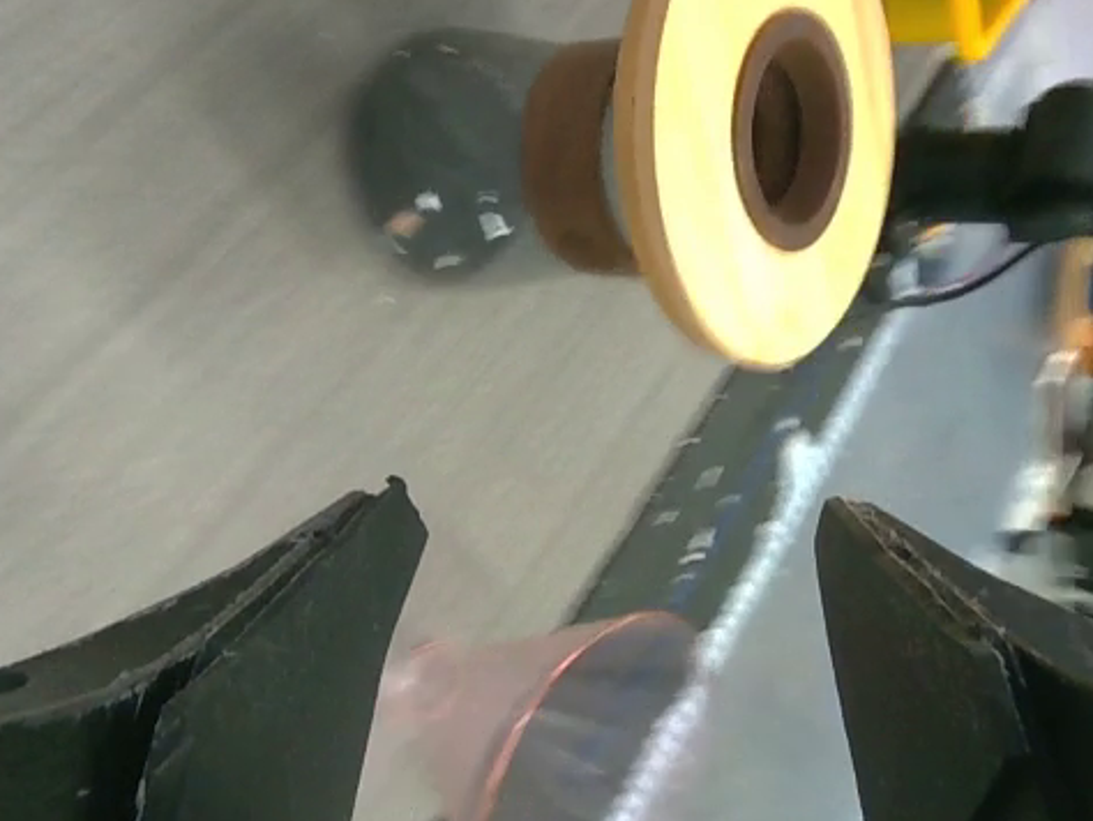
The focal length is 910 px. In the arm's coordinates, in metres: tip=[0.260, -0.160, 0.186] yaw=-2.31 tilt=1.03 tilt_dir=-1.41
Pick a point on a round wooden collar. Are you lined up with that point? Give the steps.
Round wooden collar: at (752, 95)
Where the gripper would land if it went straight down: (197, 412)
Gap right in the image ~ 0.075 m
Gap up in the image ~ 0.081 m
Image right, in the arm's axes = (cos(yaw), sin(yaw)) = (cos(-2.31), sin(-2.31)) = (-0.674, -0.739)
Image up, in the arm's axes = (-sin(yaw), cos(yaw)) = (0.739, -0.674)
Move = gap right * image right + gap up * image up = 0.075 * (-0.674, -0.739) + 0.081 * (0.739, -0.674) = (0.009, -0.110) m
New position = tip + move = (0.260, -0.160) + (0.009, -0.110) = (0.269, -0.270) m
Distance to move = sqrt(0.009**2 + (-0.110)**2) = 0.110 m
Lined up (within 0.02 m)? 0.110 >= 0.02, so no
